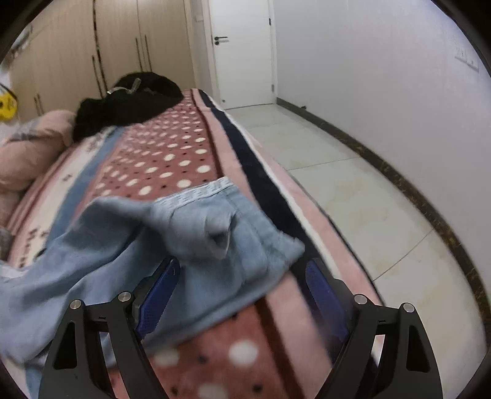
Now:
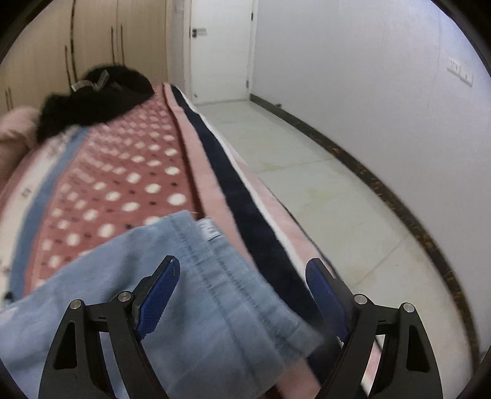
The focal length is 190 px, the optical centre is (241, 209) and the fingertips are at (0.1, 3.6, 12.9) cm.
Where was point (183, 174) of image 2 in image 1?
[210, 153]
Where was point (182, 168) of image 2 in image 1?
[209, 149]
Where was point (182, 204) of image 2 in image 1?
[208, 171]
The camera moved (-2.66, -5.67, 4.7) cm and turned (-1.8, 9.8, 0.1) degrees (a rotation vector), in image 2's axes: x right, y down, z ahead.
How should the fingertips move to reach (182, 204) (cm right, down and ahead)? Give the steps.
In image 1: (208, 171)
Lens distortion: small
Without the rotation = (208, 171) rotated by (1.8, -9.8, -0.1) degrees = (173, 163)
Parallax in y = 163 - 204 = -41 px
Pixels from centre = 163 - 209 = -46 px
Depth = (focal length * move down - pixels from centre * move ahead) / parallax = (190 * (-5.67) - (-46) * 4.7) / (-41) = (-1077.3 - (-216.2)) / (-41) = -861.1 / (-41) = 21.0 cm
Right of the camera ≈ -6.8 cm
Down from the camera ≈ -0.6 cm
From the fingertips = (right, down, depth) - fingertips = (-6.8, -0.6, 21.0) - (0.1, 3.6, 12.9) = (-6.9, -4.2, 8.1) cm
Between the fingers? no
